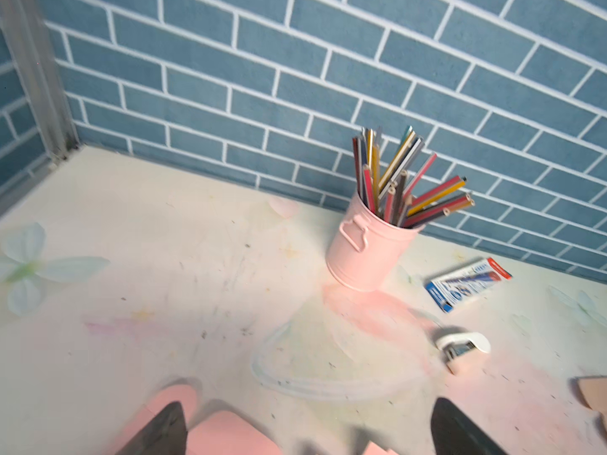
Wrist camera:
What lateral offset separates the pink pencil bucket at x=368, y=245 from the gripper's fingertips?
Looks like 8.1 cm right.
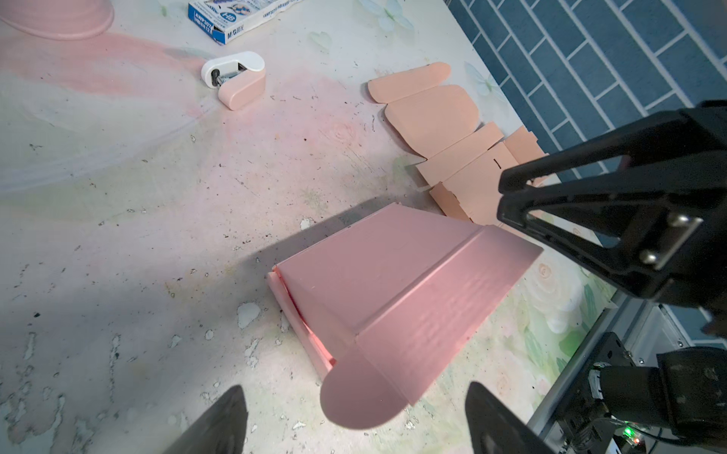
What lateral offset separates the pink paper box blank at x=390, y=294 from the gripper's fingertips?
Looks like 2.4 cm right.
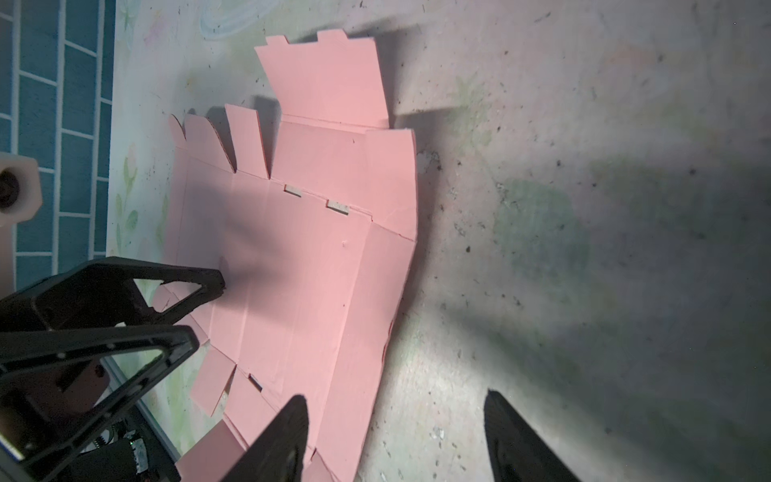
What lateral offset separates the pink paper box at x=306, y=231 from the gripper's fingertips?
Looks like 5.6 cm left.
